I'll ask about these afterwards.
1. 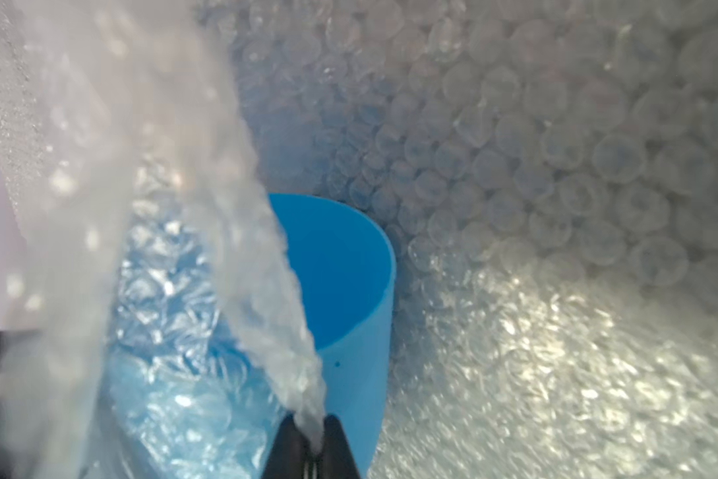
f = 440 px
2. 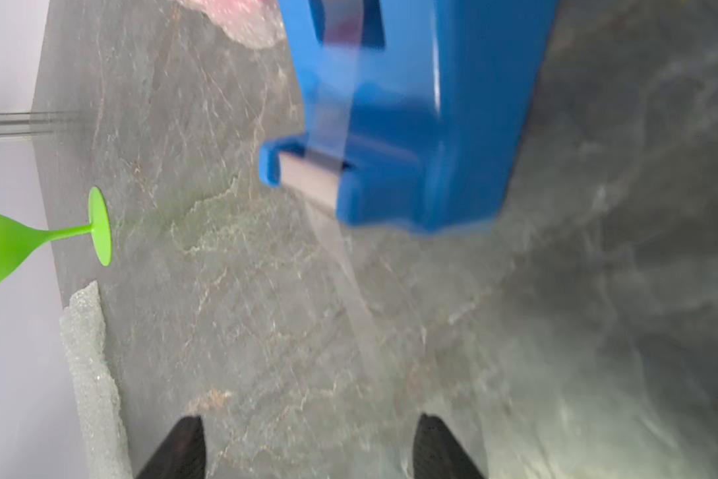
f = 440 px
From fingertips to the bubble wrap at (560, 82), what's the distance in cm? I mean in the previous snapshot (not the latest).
9.2 centimeters
